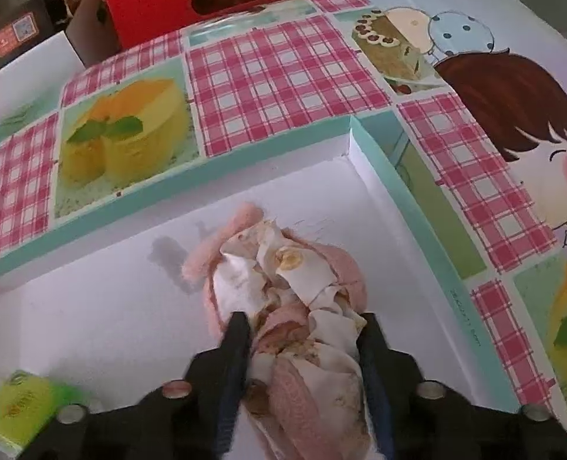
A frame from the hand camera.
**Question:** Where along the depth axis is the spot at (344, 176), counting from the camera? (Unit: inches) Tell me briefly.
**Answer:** Along the camera's viewing axis, the spot at (344, 176) is 7.3 inches out.

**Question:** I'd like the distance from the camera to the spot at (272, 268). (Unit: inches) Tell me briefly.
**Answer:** Relative to the camera, the spot at (272, 268) sits at a depth of 4.6 inches.

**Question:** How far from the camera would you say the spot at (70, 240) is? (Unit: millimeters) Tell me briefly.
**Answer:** Seen from the camera, the spot at (70, 240) lies at a depth of 176 millimeters.

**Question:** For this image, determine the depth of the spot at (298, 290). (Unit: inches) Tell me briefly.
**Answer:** The range from the camera to the spot at (298, 290) is 4.3 inches.

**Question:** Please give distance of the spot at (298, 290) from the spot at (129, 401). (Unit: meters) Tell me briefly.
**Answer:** From the spot at (298, 290) to the spot at (129, 401) it is 0.110 meters.

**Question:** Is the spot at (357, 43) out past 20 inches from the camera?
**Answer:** No

